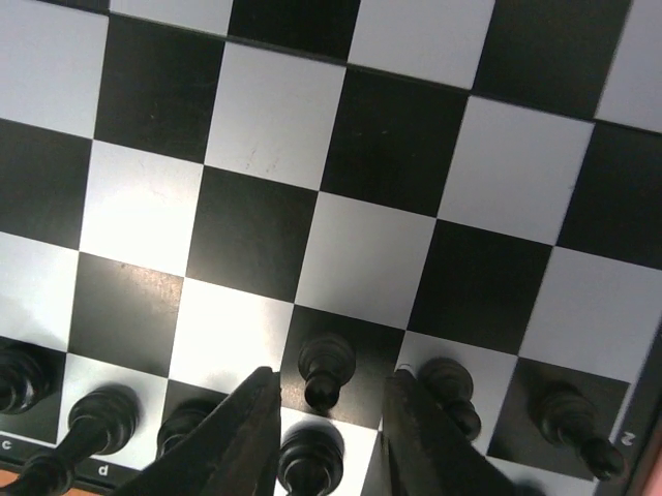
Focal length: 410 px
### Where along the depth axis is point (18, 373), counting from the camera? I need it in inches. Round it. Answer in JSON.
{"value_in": 4}

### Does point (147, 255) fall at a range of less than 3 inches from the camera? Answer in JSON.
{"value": false}

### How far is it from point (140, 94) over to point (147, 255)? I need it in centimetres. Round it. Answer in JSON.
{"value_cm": 4}

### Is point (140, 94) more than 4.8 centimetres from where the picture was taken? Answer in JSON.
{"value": true}

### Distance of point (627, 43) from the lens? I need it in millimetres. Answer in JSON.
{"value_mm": 96}

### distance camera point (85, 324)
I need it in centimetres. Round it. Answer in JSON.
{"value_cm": 12}

